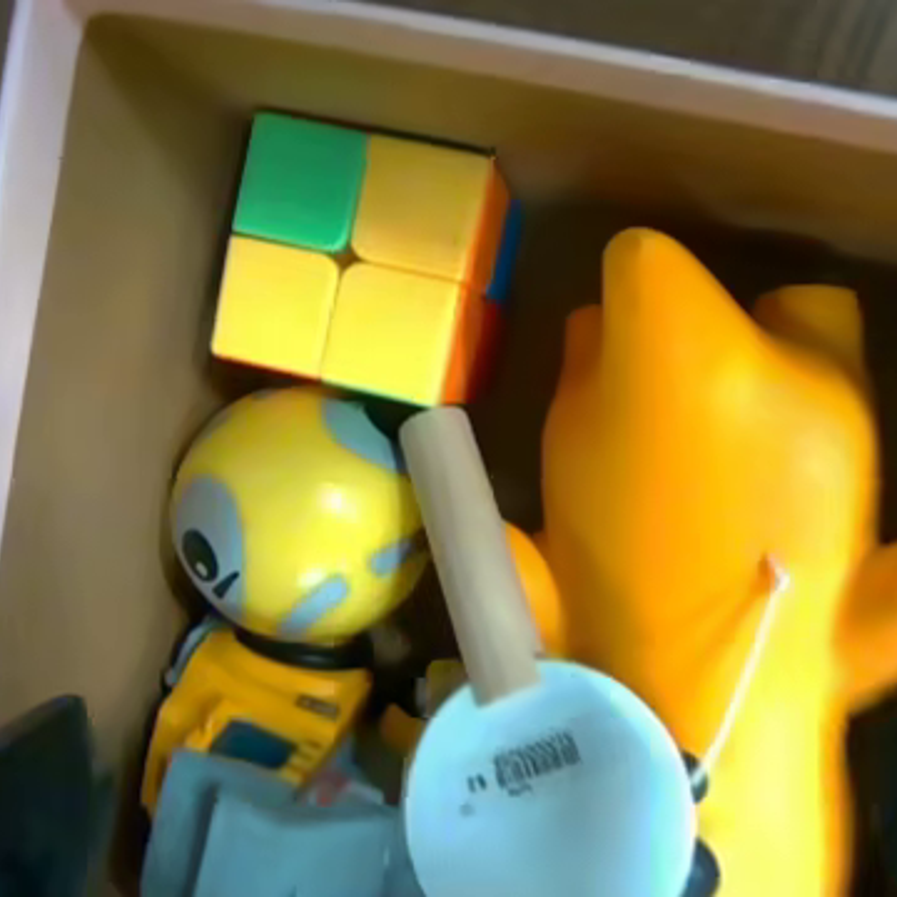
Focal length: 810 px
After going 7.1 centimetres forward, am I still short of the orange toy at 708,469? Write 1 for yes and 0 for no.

0

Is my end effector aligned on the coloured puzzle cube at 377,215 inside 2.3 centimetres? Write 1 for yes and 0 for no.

0

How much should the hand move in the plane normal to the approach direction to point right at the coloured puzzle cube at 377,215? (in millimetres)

left by 22; up by 44

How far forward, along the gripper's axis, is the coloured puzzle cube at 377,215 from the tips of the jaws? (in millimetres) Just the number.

93

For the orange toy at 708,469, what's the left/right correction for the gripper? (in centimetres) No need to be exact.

right by 4

